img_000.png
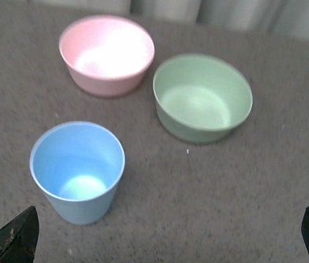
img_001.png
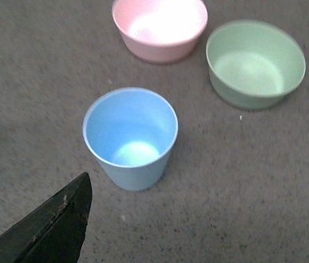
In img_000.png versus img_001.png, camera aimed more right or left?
Right

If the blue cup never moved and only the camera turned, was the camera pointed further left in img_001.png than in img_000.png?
Yes

